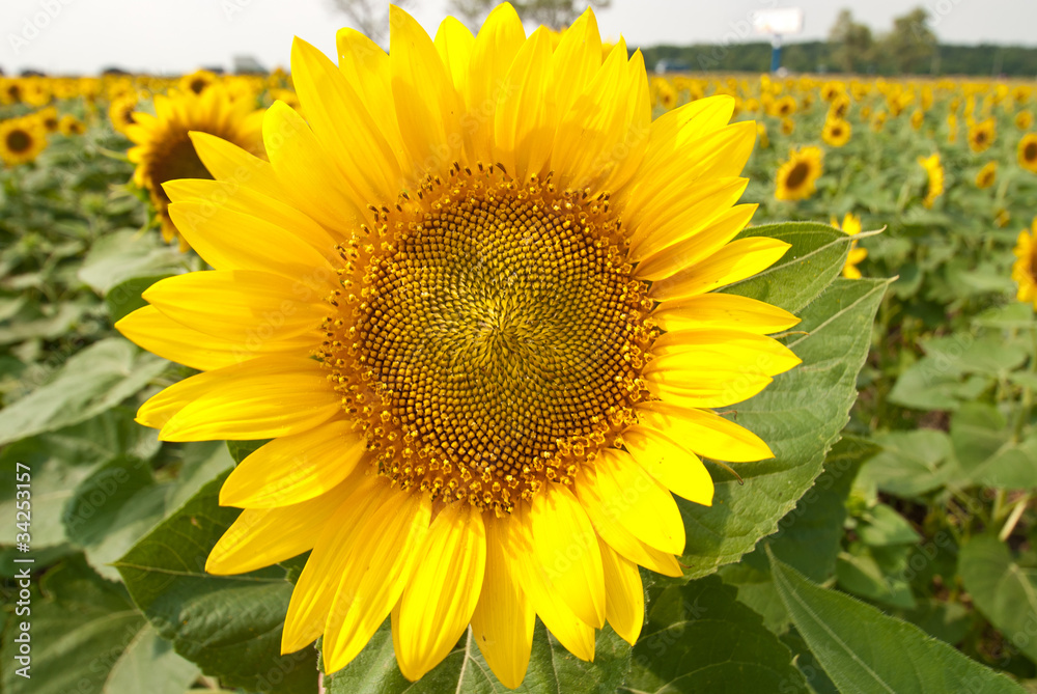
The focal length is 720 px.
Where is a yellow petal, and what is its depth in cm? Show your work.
Pixel: (256, 401)
Edges: (142, 422), (331, 387)
Size in pixels = √((331 − 142)² + (422 − 387)²) = 192 px
Real size ≈ 6.6 cm
Depth = focal length × real size / size in pixels = 720 × 6.6 / 192 = 24.8 cm
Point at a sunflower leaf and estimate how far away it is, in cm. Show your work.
Pixel: (787, 428)
Edges: (700, 576), (872, 281)
Size in pixels = √((872 − 700)² + (576 − 281)²) = 341 px
Real size ≈ 12.5 cm
Depth = focal length × real size / size in pixels = 720 × 12.5 / 341 = 26.4 cm
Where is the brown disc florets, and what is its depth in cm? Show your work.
Pixel: (489, 337)
Edges: (437, 496), (539, 182)
Size in pixels = √((539 − 437)² + (496 − 182)²) = 330 px
Real size ≈ 13.1 cm
Depth = focal length × real size / size in pixels = 720 × 13.1 / 330 = 28.6 cm
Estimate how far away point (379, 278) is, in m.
0.286
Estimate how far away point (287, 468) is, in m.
0.247
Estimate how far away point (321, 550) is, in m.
0.245
